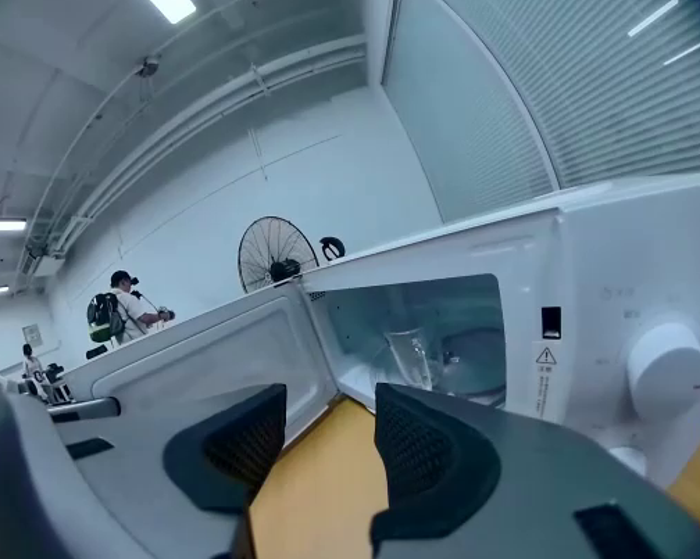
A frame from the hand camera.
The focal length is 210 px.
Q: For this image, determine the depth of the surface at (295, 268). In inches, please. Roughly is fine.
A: 53
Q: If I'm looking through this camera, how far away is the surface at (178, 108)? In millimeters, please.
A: 1411
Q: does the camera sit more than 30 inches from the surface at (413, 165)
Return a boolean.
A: true
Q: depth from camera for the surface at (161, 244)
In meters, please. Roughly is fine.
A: 1.94
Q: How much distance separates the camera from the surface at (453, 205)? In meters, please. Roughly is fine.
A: 1.36
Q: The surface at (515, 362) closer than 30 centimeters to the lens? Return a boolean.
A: true
